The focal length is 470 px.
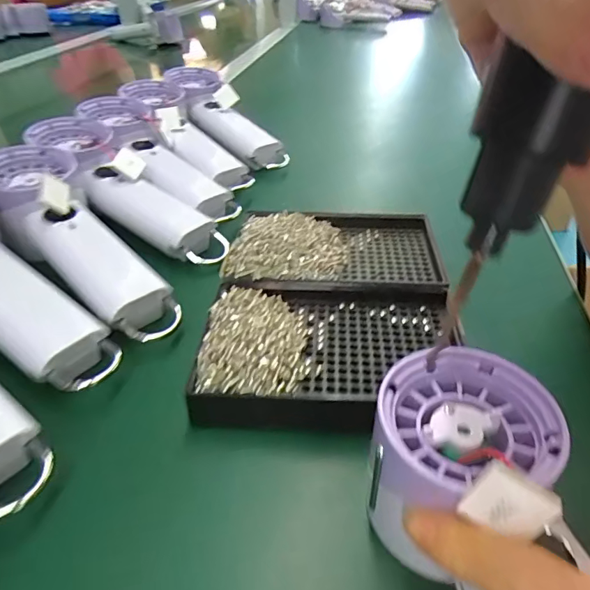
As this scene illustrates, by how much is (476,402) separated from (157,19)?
1126mm

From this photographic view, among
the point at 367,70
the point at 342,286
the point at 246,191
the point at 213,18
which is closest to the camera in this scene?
the point at 342,286

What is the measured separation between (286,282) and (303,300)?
1.5 centimetres

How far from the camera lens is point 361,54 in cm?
127.9

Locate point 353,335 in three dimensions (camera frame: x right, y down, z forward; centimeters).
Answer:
(3.2, 2.2, 25.6)

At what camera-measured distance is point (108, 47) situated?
1.112m

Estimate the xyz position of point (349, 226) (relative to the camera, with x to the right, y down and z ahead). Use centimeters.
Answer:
(4.1, -5.1, 35.1)

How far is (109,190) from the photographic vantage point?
14.12 inches

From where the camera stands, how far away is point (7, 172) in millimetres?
339

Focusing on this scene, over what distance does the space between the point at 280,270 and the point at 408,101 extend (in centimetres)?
138.9

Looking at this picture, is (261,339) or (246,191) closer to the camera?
(261,339)

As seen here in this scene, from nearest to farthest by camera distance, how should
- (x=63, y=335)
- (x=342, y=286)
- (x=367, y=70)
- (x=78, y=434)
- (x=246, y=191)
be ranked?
(x=78, y=434) → (x=63, y=335) → (x=342, y=286) → (x=246, y=191) → (x=367, y=70)

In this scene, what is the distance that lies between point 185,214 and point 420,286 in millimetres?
183

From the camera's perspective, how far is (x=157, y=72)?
1066 millimetres

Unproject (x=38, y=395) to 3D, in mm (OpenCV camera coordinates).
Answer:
(-122, 48, 228)

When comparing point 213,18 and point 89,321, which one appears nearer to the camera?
point 89,321

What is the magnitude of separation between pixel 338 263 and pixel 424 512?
0.184 m

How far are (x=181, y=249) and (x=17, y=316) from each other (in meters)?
0.113

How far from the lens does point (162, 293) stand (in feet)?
0.917

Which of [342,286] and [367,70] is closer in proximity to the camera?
[342,286]

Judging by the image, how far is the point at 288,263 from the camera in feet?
0.964

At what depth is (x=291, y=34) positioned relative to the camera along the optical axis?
1.142m

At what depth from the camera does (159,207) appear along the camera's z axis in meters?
0.358
